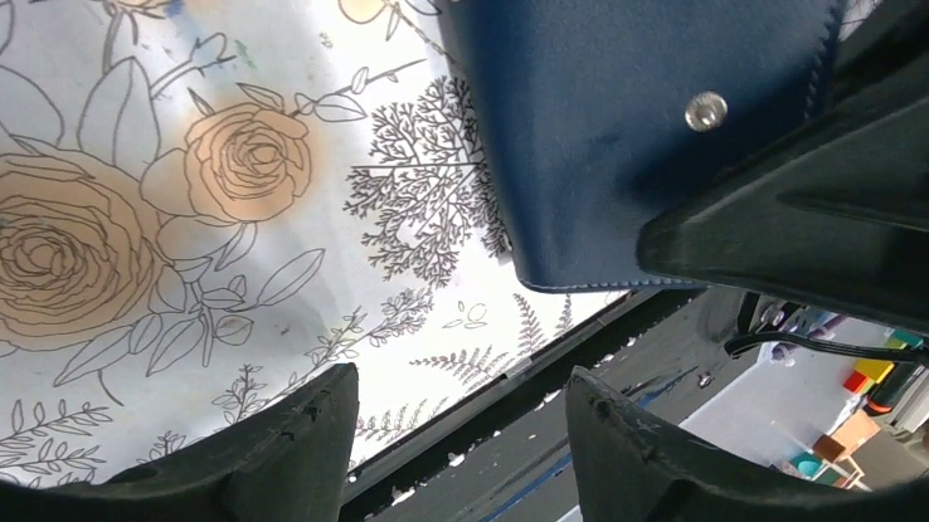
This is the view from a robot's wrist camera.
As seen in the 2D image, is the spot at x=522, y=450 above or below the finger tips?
below
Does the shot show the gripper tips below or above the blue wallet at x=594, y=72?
below
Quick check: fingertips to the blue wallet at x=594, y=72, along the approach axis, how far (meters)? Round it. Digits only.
0.04
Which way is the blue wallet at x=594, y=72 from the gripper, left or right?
right
